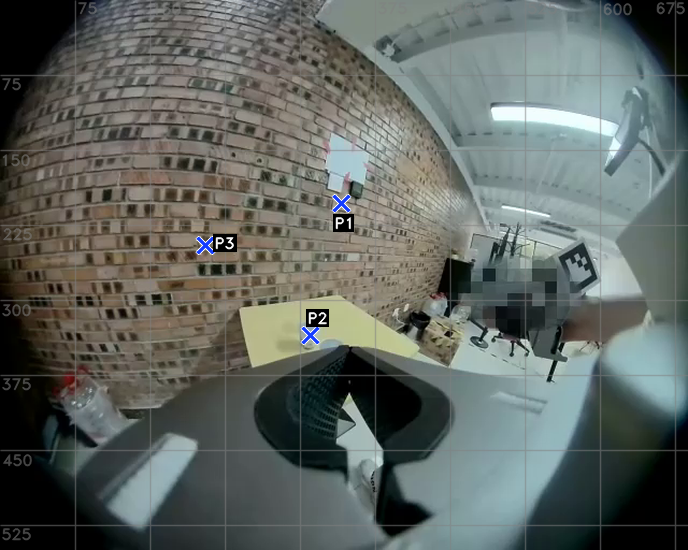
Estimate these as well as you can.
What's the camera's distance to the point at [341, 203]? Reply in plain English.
Approximately 35.3 in.
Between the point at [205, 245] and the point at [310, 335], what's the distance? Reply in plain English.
approx 21.8 in
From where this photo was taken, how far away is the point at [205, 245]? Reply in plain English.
It's roughly 21.1 in from the lens.
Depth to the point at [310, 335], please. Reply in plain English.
Roughly 19.7 in from the viewpoint.
